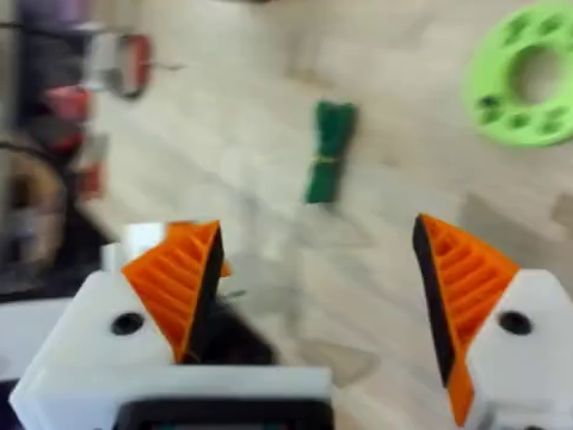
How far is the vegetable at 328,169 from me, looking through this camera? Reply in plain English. The vegetable at 328,169 appears at a camera distance of 41.2 cm.
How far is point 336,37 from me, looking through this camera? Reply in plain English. Point 336,37 appears at a camera distance of 41.4 cm.
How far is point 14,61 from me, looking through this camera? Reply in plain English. Point 14,61 appears at a camera distance of 180.3 cm.
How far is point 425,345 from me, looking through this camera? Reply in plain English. Point 425,345 appears at a camera distance of 36.6 cm.
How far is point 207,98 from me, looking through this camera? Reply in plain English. Point 207,98 appears at a camera distance of 57.9 cm.
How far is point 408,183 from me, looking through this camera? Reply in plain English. Point 408,183 appears at a camera distance of 36.7 cm.
